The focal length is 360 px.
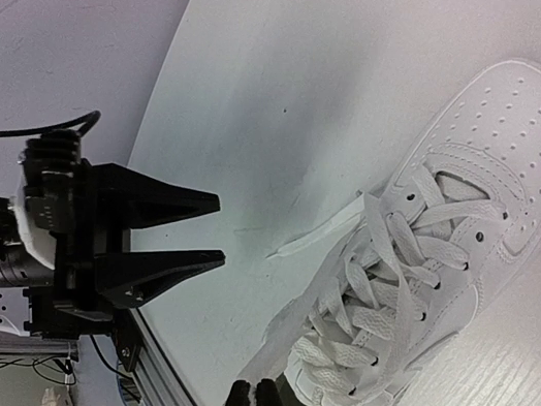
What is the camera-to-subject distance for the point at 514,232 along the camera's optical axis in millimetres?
124

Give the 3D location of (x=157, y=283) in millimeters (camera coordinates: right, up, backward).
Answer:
(-74, -53, -222)

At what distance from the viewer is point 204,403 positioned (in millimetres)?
348

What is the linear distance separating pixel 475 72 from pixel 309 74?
15.2 centimetres

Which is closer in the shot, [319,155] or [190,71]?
[319,155]

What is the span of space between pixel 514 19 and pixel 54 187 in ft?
0.932

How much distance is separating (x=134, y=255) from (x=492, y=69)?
22.1 centimetres

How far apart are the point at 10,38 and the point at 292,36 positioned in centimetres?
43.8

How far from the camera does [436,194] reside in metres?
0.142

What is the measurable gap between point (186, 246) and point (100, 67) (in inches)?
13.52

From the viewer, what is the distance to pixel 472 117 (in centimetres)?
14.9

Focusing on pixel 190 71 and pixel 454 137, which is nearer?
pixel 454 137

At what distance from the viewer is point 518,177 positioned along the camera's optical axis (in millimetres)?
126

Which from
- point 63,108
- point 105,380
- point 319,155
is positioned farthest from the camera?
point 105,380

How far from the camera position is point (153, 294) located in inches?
8.91

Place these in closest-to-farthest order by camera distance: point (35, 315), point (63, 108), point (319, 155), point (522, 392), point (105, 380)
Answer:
point (522, 392)
point (319, 155)
point (35, 315)
point (63, 108)
point (105, 380)

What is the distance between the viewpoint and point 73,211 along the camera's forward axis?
149mm

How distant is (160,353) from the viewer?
0.424m

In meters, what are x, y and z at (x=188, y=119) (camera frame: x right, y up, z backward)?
(-0.108, 0.111, -0.455)

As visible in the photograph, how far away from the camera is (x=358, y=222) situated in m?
0.251

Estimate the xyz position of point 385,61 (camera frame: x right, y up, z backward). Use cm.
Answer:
(9.0, 10.9, -25.2)

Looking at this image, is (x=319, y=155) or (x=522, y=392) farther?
(x=319, y=155)

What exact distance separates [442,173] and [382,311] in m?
0.067
